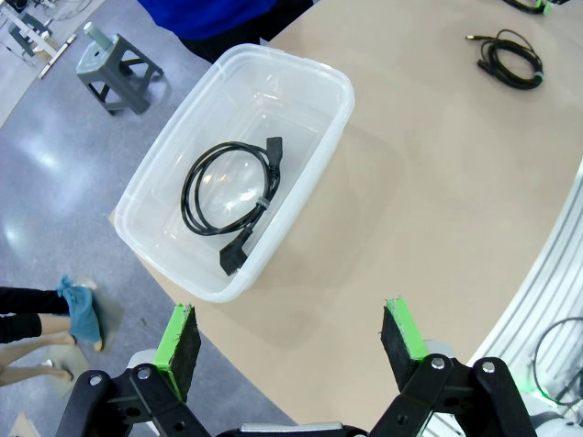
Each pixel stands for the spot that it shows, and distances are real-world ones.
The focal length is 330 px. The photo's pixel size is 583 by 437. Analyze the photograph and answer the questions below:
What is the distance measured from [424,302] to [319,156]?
0.24 metres

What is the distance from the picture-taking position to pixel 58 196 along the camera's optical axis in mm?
1769

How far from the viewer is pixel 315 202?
48.5 centimetres

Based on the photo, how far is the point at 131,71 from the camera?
71.15 inches

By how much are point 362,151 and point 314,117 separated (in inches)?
3.57

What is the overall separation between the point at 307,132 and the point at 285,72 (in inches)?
3.93

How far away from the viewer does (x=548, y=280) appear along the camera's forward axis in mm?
512

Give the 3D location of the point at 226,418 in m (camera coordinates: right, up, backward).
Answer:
(-0.286, -0.876, -1.262)

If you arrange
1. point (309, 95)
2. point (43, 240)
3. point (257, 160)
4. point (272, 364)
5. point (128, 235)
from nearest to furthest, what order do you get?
point (128, 235)
point (272, 364)
point (309, 95)
point (257, 160)
point (43, 240)

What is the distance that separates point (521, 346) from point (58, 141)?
2.64 metres

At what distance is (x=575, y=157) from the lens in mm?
421

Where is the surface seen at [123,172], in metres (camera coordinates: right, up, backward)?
(-0.938, 0.262, -1.689)

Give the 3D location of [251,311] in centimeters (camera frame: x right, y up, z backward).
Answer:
(-5.8, -13.3, -46.0)

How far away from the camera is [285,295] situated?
0.46 metres

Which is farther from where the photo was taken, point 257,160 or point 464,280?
point 257,160

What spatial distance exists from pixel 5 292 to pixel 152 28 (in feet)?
6.37

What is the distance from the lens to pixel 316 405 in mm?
410

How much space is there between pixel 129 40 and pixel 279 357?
8.089 feet

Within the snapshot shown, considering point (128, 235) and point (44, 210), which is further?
point (44, 210)

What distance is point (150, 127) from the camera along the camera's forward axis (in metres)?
1.73

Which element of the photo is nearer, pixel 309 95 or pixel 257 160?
pixel 309 95

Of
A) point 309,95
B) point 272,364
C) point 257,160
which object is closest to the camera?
point 272,364

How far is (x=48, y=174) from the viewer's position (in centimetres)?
184.7
